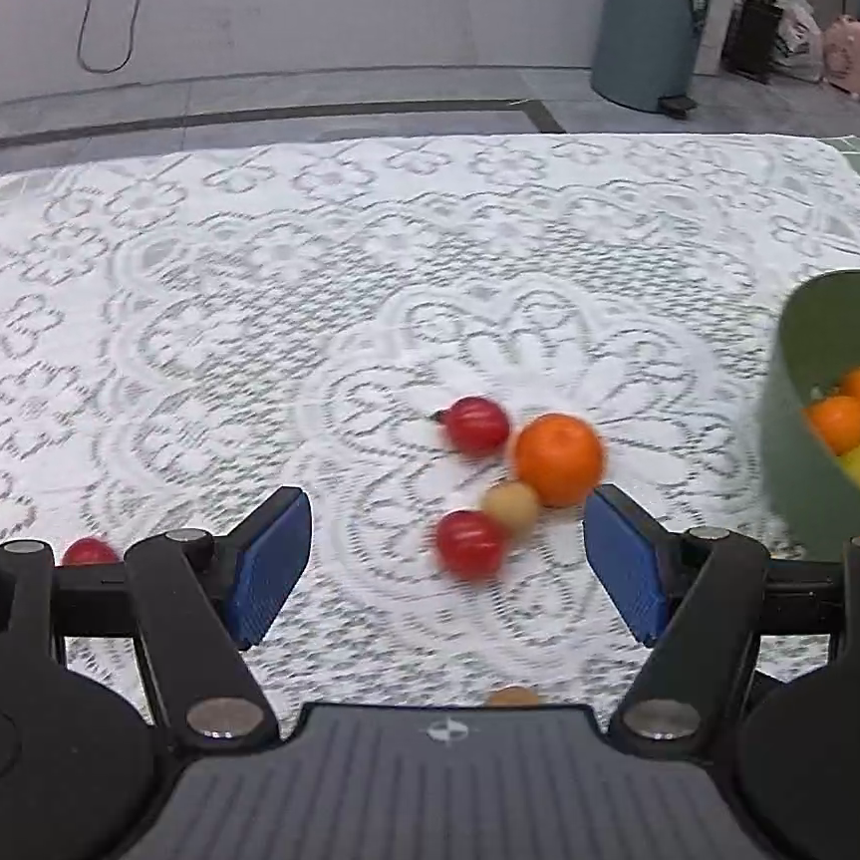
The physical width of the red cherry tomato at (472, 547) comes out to 3 cm.
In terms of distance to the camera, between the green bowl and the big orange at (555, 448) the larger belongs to the green bowl.
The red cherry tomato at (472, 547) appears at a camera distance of 30 cm.
